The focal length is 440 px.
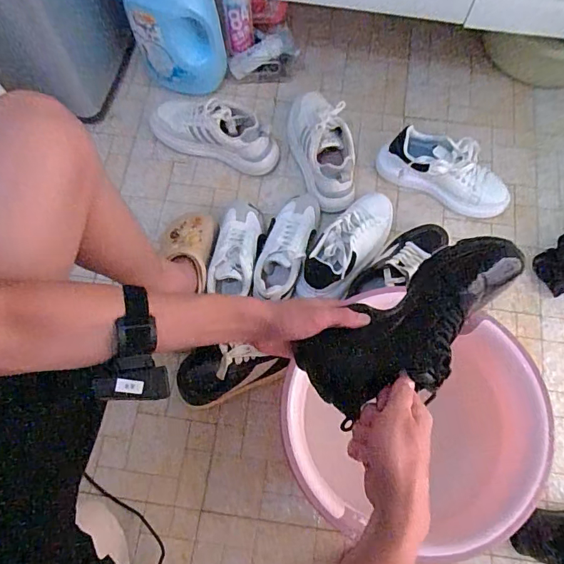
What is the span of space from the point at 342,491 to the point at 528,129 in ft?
3.012

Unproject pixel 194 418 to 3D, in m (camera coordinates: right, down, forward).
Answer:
(-0.162, 0.258, 0.802)

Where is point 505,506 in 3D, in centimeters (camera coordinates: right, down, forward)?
(34.1, 34.4, 64.1)

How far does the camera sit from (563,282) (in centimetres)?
90.3

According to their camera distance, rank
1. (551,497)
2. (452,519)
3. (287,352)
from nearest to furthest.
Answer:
(287,352) < (452,519) < (551,497)

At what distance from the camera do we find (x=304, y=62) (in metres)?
1.099

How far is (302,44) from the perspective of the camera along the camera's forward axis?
1081 millimetres

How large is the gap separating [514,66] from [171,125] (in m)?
0.768

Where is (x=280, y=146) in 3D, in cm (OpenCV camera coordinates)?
(-0.2, -29.6, 104.1)

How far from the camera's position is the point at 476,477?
69.7 centimetres

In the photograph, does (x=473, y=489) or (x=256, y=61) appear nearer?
(x=473, y=489)

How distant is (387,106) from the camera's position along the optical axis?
1103 millimetres

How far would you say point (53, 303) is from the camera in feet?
1.233

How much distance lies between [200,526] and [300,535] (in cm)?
17.6

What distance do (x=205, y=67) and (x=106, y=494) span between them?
900 mm

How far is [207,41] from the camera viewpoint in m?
0.996

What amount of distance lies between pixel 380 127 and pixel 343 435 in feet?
2.488

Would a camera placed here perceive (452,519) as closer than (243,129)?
Yes

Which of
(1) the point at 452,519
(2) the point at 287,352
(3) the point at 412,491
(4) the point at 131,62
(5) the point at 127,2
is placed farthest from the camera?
(4) the point at 131,62

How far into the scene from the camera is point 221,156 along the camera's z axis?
3.297 ft

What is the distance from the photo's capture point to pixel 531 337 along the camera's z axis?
2.871 feet

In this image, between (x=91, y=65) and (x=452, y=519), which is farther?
(x=91, y=65)

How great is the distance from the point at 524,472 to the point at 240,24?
3.416 feet
